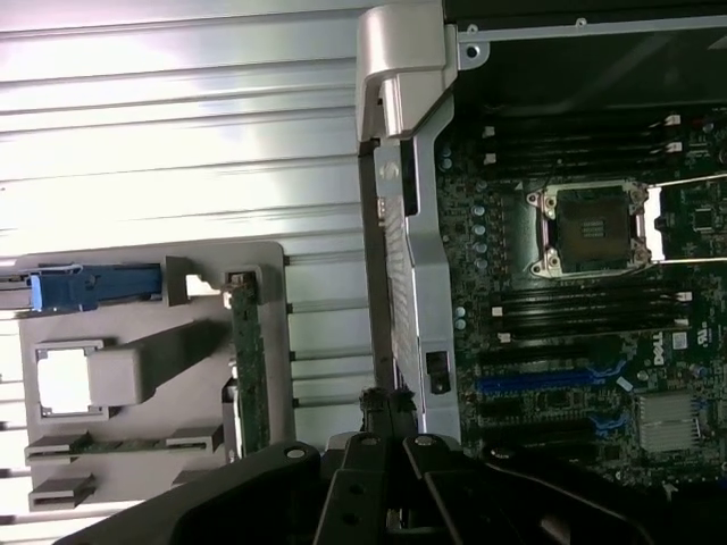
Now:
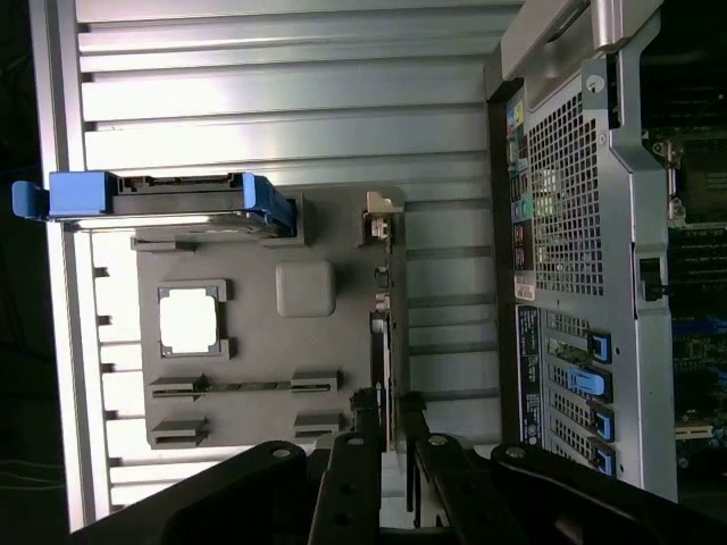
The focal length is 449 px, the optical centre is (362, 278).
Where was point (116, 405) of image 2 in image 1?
[8, 463]
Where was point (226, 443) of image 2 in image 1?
[114, 498]
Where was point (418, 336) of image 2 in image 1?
[304, 388]
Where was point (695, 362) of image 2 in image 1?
[576, 411]
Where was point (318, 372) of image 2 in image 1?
[199, 429]
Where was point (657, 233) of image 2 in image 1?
[443, 327]
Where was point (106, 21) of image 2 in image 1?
out of view
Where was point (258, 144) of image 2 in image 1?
[138, 202]
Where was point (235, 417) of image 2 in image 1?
[122, 473]
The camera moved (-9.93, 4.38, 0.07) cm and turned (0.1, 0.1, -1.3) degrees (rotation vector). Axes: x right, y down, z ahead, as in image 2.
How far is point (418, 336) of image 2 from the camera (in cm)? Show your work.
In image 1: (304, 388)
Lens distortion: small
Without the rotation = (304, 388) rotated by (-0.1, -0.1, 1.3) degrees = (301, 388)
Shift in x = 301 - 418 = -117 px
Pixels from centre = 301 - 362 = -61 px
Depth = (focal length * move right - pixels from centre * move ahead) / shift = (449 * (-9.93) - (-61) * 0.07) / (-117) = (-4458.57 - (-4.27)) / (-117) = -4454.3 / (-117) = 38.1 cm
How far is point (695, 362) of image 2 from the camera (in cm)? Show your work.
In image 1: (576, 411)
Lens distortion: small
Without the rotation = (576, 411) rotated by (-0.1, -0.1, 1.3) degrees = (572, 417)
Shift in x = 572 - 695 = -123 px
Pixels from centre = 572 - 362 = 210 px
Depth = (focal length * move right - pixels from centre * move ahead) / shift = (449 * (-9.93) - 210 * 0.07) / (-123) = (-4458.57 - 14.7) / (-123) = -4473.27 / (-123) = 36.4 cm
